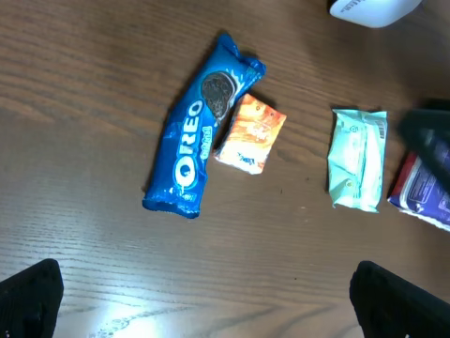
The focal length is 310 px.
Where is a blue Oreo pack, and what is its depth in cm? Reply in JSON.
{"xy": [231, 73], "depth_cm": 30.2}
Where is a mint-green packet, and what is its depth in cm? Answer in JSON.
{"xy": [357, 151], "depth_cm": 35.9}
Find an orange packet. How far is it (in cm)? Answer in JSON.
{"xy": [257, 121], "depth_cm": 31.4}
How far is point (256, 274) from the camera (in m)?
0.367
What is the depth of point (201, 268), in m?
0.346
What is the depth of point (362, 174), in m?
0.363
